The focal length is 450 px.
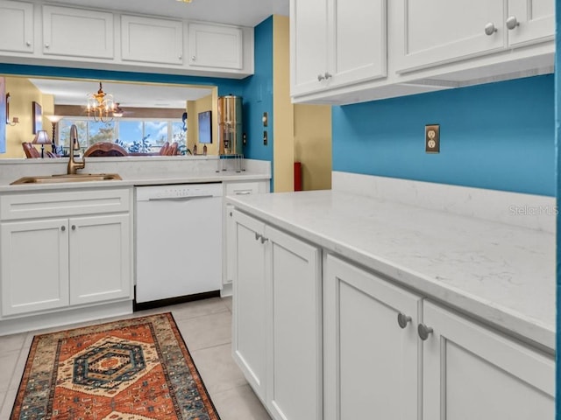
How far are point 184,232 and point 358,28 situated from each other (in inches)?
82.5

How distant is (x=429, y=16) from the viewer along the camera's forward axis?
1.38 metres

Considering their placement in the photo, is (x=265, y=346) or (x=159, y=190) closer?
(x=265, y=346)

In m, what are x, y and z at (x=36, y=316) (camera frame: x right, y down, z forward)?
(-1.61, 0.70, 2.95)

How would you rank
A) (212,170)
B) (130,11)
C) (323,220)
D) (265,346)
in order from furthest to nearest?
(212,170) > (130,11) > (265,346) > (323,220)

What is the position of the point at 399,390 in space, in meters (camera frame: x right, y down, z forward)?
(0.27, 0.41, 1.01)

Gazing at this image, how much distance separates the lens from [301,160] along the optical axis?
14.3 feet

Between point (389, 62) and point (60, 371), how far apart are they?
7.24 feet

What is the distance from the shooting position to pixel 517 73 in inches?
53.5

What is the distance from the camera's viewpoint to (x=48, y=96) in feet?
11.8

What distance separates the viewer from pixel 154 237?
3250 millimetres

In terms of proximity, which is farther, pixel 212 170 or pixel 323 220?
pixel 212 170

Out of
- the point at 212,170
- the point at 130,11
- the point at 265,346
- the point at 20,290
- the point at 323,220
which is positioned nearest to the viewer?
the point at 323,220

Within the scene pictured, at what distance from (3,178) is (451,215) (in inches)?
127

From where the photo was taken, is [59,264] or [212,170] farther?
[212,170]

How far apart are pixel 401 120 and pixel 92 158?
2.69 metres

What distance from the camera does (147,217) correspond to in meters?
3.22

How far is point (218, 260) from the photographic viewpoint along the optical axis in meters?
3.47

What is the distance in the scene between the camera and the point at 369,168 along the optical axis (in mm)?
2227

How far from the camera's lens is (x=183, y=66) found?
3635 millimetres

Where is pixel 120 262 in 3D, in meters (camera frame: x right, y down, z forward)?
(-1.13, 0.37, 3.15)

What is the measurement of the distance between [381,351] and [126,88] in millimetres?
3435

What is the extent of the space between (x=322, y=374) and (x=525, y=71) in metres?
1.11
